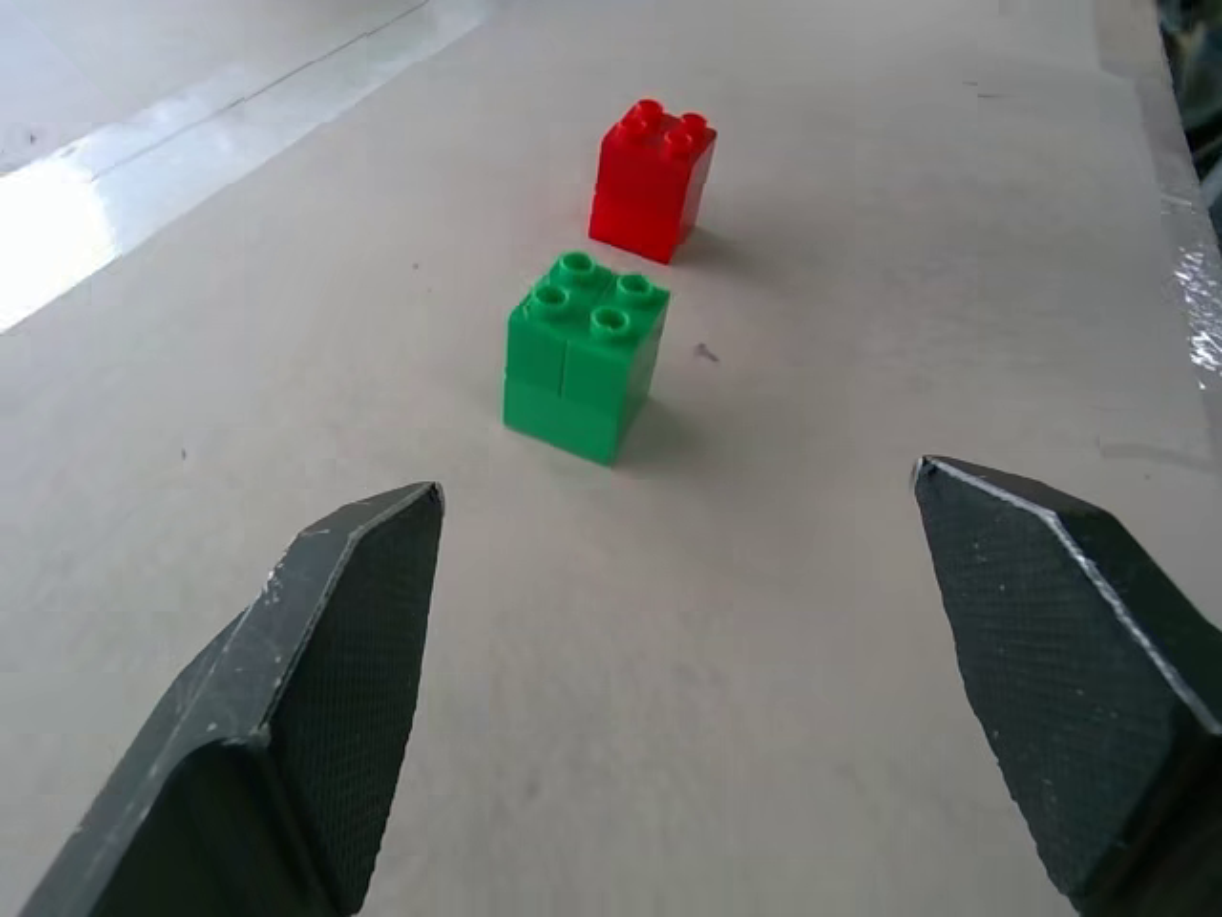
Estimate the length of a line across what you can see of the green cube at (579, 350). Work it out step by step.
Real span ≈ 4.7 cm
Endpoints: (544, 441), (610, 272)
Apparent span = √((610 - 544)² + (441 - 272)²) = 181 px
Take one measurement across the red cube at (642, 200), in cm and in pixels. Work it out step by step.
Real span ≈ 4.6 cm
Endpoints: (630, 251), (666, 111)
Apparent span = √((666 - 630)² + (251 - 111)²) = 145 px
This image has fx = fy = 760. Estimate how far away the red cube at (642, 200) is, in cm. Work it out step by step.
Distance = focal length × real span / apparent span = 760 × 4.6 / 145 = 24.1 cm
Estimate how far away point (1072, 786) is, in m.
0.07
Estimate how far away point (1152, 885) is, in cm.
6.3
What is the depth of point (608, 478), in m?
0.20
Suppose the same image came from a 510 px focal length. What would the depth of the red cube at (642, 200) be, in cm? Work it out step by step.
Distance = focal length × real span / apparent span = 510 × 4.6 / 145 = 16.2 cm
